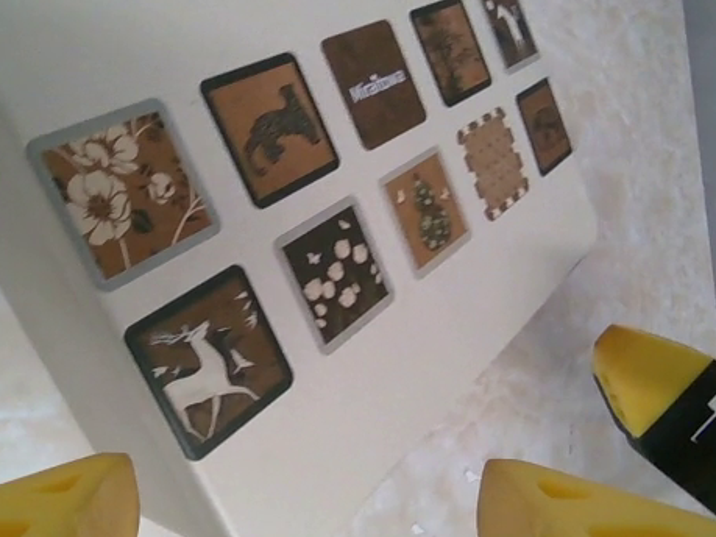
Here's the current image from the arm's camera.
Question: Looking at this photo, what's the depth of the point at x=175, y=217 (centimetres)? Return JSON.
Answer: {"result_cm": 15.6}

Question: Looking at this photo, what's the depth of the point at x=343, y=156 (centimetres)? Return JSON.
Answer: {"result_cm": 20.0}

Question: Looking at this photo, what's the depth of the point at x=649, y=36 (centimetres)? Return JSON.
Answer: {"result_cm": 63.9}

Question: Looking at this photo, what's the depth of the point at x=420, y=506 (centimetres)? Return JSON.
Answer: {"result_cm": 33.0}

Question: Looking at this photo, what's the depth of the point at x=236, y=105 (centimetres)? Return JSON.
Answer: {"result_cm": 17.2}

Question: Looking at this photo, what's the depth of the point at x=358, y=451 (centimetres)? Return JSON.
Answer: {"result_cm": 19.1}

